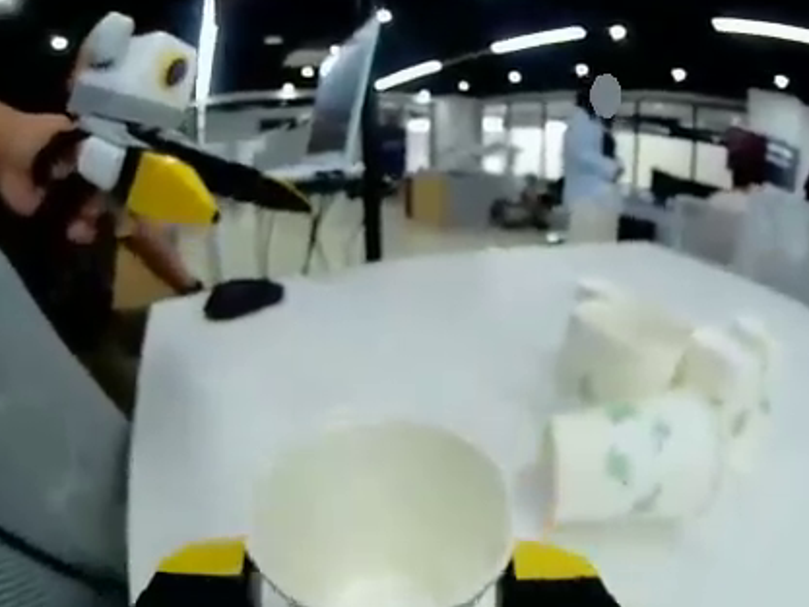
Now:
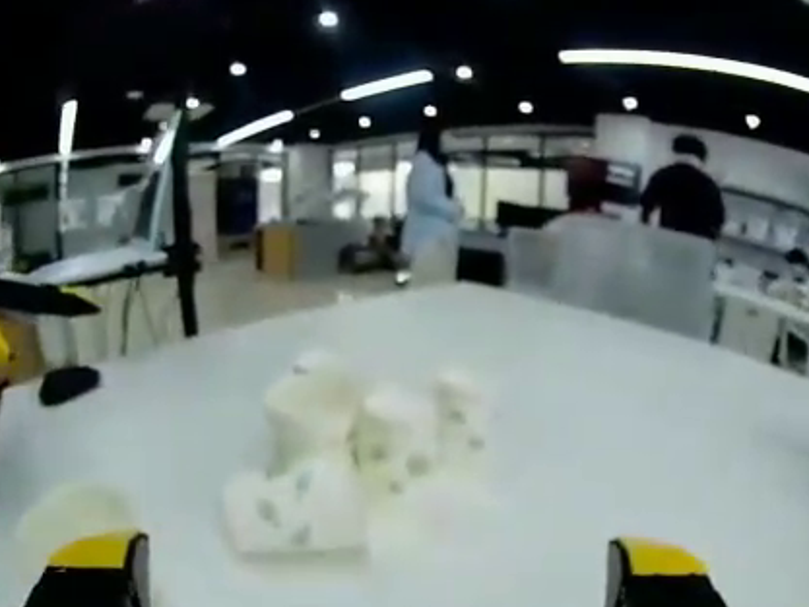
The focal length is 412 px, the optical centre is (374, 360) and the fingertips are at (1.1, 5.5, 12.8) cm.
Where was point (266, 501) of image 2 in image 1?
[617, 450]
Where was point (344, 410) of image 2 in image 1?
[666, 346]
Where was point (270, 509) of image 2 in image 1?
[622, 461]
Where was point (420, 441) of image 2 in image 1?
[747, 391]
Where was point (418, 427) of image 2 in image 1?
[745, 375]
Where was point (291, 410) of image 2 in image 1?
[623, 336]
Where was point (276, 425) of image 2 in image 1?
[593, 356]
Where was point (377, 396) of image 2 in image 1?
[701, 333]
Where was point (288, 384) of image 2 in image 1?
[591, 308]
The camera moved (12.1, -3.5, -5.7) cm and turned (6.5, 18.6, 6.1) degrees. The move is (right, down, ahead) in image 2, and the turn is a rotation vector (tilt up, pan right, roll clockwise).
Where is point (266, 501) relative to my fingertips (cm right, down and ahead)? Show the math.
Same point in image 1: (617, 450)
Lens distortion: too large to triangulate
Depth ≈ 23.2 cm
Right of the camera ≈ -6.5 cm
Down from the camera ≈ 8.5 cm
Offset = (right, down, depth) − fingertips = (-6.5, 8.5, 23.2) − (1.1, 5.5, 12.8) = (-7.6, 3.0, 10.4) cm
Between the fingers? no
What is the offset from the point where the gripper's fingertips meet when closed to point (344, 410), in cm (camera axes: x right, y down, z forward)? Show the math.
Same point in image 1: (666, 346)
Lens distortion: too large to triangulate
Depth ≈ 28.6 cm
Right of the camera = (x − centre x) × depth ÷ focal length = (344 − 374) × 28.6 ÷ 412 = -2.1 cm
Down from the camera = (y − centre y) × depth ÷ focal length = (410 − 360) × 28.6 ÷ 412 = 3.5 cm
Offset = (right, down, depth) − fingertips = (-2.1, 3.5, 28.6) − (1.1, 5.5, 12.8) = (-3.2, -2.0, 15.8) cm
Between the fingers? no
